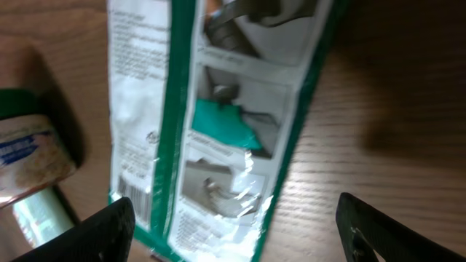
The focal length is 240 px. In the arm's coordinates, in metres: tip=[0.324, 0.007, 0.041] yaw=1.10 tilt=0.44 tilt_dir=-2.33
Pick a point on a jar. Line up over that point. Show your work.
Jar: at (36, 162)
Spot straight below the gripper: (262, 170)
Error right in the image ≈ -0.175 m
Error up in the image ≈ -0.018 m (measured parallel to the ground, though from here the point appears above the landing spot)
Image right, in the arm's axes = (cos(yaw), sin(yaw)) = (cos(1.10), sin(1.10)) = (0.454, 0.891)
Image up, in the arm's axes = (-sin(yaw), cos(yaw)) = (-0.891, 0.454)
Move = error right · image right + error up · image up = -0.175 · (0.454, 0.891) + (-0.018) · (-0.891, 0.454) = (-0.063, -0.164) m
New position = tip + move = (0.324, 0.007) + (-0.063, -0.164) = (0.261, -0.157) m
Length of the move = √((-0.063)² + (-0.164)²) = 0.176 m
Lined up to begin with (within 0.02 m)? 0.176 ≥ 0.02, so no
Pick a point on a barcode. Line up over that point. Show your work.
Barcode: at (140, 197)
Spot straight below the gripper: (262, 170)
Error right in the image ≈ -0.094 m
Error up in the image ≈ -0.042 m
Image right, in the arm's axes = (cos(yaw), sin(yaw)) = (cos(1.10), sin(1.10)) = (0.454, 0.891)
Image up, in the arm's axes = (-sin(yaw), cos(yaw)) = (-0.891, 0.454)
Move = error right · image right + error up · image up = -0.094 · (0.454, 0.891) + (-0.042) · (-0.891, 0.454) = (-0.005, -0.103) m
New position = tip + move = (0.324, 0.007) + (-0.005, -0.103) = (0.319, -0.096) m
Length of the move = √((-0.005)² + (-0.103)²) = 0.103 m
Lined up to begin with (within 0.02 m)? 0.103 ≥ 0.02, so no
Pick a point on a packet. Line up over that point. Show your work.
Packet: at (215, 61)
Spot straight below the gripper: (262, 170)
Error right in the image ≈ -0.029 m
Error up in the image ≈ 0.058 m
Image right, in the arm's axes = (cos(yaw), sin(yaw)) = (cos(1.10), sin(1.10)) = (0.454, 0.891)
Image up, in the arm's axes = (-sin(yaw), cos(yaw)) = (-0.891, 0.454)
Move = error right · image right + error up · image up = -0.029 · (0.454, 0.891) + 0.058 · (-0.891, 0.454) = (-0.065, 0.000) m
New position = tip + move = (0.324, 0.007) + (-0.065, 0.000) = (0.259, 0.007) m
Length of the move = √((-0.065)² + 0.000²) = 0.065 m
Lined up to begin with (within 0.02 m)? 0.065 ≥ 0.02, so no
